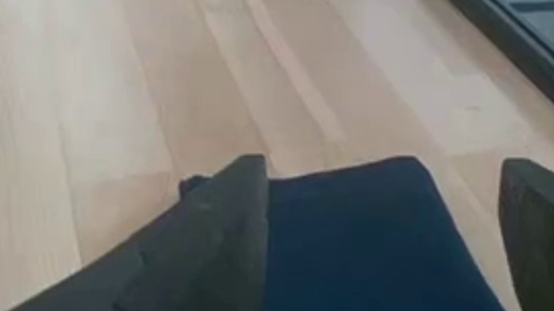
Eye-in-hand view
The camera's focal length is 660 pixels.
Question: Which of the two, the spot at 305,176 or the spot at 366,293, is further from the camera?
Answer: The spot at 305,176

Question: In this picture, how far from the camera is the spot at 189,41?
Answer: About 398 millimetres

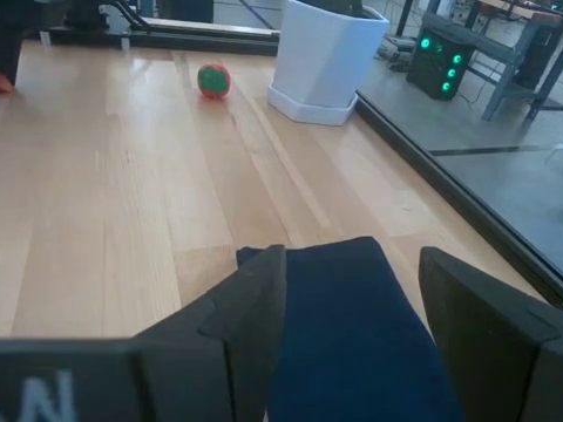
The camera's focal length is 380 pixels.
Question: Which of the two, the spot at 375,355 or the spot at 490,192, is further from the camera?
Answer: The spot at 490,192

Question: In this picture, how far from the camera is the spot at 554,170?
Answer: About 2357 millimetres

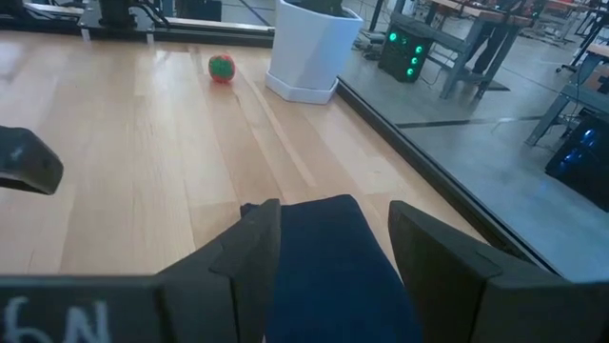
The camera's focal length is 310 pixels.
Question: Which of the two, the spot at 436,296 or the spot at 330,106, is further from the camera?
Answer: The spot at 330,106

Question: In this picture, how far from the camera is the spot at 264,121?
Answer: About 450 millimetres

